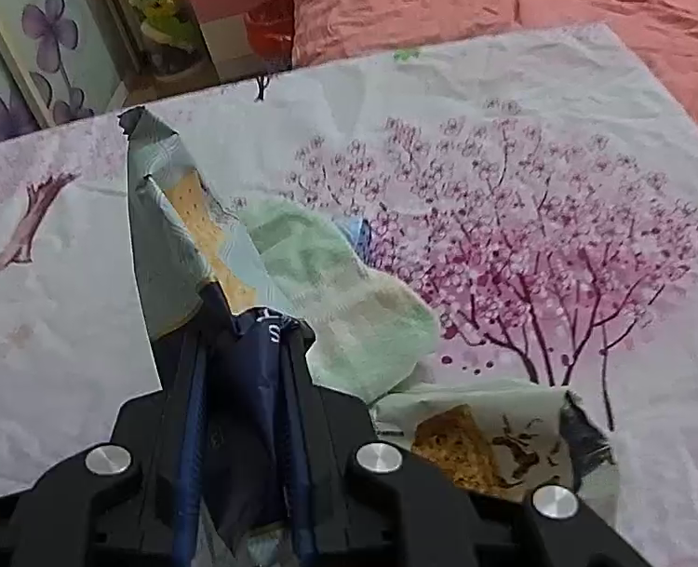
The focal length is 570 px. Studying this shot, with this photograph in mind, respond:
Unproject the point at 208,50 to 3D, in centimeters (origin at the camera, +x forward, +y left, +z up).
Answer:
(187.2, 48.3, 82.3)

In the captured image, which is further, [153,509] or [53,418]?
[53,418]

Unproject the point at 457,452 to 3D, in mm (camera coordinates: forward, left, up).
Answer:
(172, -35, -53)

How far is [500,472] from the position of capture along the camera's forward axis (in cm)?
16.2

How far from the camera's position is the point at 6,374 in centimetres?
24.8

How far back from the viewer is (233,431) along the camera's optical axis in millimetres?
104

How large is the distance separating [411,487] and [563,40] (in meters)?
0.383

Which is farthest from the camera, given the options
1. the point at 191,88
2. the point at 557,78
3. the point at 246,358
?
the point at 191,88

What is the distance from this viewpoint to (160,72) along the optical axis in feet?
6.847

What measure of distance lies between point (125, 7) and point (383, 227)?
221.1cm

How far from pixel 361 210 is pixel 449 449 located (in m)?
0.146

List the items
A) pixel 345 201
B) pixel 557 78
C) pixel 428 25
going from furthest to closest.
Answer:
pixel 428 25
pixel 557 78
pixel 345 201

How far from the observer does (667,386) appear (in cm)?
19.1

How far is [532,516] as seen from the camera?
7.1 cm

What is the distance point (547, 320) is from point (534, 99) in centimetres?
16.4

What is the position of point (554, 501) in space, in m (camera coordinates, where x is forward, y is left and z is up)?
(0.073, -0.029, -0.031)

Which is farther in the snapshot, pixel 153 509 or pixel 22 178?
pixel 22 178

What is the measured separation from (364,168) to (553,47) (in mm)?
176

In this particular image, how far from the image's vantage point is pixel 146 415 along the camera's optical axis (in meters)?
0.087

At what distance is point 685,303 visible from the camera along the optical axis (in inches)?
8.33

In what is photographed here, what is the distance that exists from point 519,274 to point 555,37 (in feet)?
0.749

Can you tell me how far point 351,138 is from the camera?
33.1 centimetres

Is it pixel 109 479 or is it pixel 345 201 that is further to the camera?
pixel 345 201
